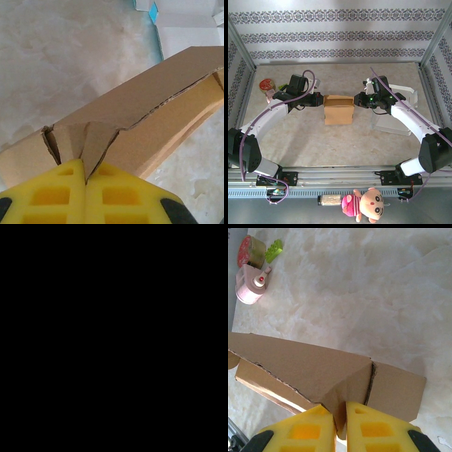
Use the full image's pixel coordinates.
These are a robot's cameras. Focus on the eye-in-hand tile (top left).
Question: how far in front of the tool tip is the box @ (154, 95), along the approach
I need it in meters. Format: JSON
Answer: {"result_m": 0.031}

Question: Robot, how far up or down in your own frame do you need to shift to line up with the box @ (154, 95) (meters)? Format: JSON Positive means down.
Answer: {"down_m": -0.018}

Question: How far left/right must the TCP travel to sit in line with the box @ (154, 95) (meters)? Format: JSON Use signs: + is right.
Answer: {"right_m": 0.033}

